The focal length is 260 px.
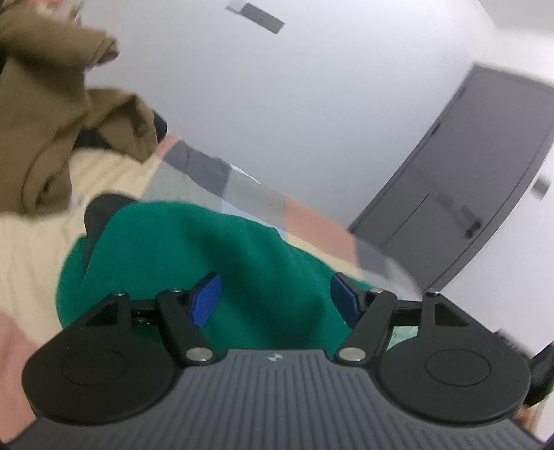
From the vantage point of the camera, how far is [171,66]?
123.1 centimetres

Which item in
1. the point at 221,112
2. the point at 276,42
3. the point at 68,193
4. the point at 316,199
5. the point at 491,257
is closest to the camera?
the point at 68,193

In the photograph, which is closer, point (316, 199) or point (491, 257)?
point (491, 257)

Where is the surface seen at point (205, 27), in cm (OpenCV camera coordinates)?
(-43.5, -113.4, 111.3)

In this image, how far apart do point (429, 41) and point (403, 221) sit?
49.35 inches

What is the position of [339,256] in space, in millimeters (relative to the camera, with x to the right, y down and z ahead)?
(153, 82, 670)

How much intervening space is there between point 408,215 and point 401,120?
0.639 metres

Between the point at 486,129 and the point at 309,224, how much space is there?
1.371 m

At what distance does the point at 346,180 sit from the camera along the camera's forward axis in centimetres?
177.4

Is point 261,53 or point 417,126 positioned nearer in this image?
point 261,53

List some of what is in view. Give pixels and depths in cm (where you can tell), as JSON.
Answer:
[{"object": "grey door", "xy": [467, 172], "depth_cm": 120.3}, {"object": "green garment", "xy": [207, 249]}, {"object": "brown garment", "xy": [41, 121]}, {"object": "patchwork bedspread", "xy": [311, 215], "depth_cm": 70.8}]

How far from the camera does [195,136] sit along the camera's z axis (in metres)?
1.527

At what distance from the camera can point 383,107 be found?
1.456 meters

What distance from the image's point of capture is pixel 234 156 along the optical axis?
5.359 ft

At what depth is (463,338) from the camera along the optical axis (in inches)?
2.16

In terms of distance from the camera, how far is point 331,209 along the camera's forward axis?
1.917 metres

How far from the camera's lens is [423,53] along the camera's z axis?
1.211 m

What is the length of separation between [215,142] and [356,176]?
3.239 feet
